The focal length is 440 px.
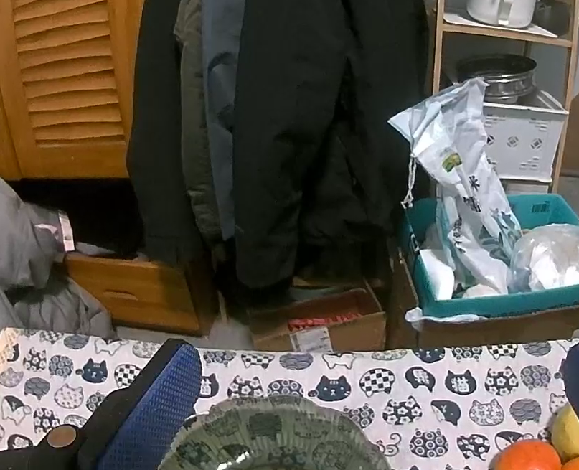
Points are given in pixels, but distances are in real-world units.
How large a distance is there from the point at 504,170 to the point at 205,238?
1.967 ft

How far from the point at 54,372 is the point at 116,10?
0.554 m

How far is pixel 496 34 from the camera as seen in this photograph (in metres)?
0.711

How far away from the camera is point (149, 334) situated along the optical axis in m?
1.041

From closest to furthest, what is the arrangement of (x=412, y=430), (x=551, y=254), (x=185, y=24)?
(x=412, y=430)
(x=185, y=24)
(x=551, y=254)

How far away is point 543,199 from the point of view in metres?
0.791

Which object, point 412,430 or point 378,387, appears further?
point 378,387

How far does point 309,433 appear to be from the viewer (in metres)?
0.437

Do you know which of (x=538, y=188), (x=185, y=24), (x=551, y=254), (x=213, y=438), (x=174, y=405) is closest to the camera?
(x=174, y=405)

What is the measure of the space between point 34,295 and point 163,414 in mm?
913

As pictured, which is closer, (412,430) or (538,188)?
(412,430)

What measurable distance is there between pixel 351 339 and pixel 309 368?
0.369 meters

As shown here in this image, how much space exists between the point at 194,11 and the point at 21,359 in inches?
21.46

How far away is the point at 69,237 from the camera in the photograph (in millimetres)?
974

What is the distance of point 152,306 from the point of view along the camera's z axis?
3.245ft

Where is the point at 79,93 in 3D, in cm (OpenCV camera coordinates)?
(-40.2, -25.0, 72.7)

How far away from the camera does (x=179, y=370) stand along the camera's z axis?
0.109 meters

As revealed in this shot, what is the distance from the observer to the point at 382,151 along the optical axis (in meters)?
0.670

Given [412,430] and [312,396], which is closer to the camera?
[412,430]

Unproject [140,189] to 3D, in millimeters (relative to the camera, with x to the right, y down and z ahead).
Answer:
(-256, -74, 722)

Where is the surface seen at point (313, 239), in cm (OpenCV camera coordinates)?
(4.3, 0.8, 80.2)

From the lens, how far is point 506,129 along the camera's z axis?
766 mm

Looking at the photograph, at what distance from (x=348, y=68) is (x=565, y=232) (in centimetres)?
43.8
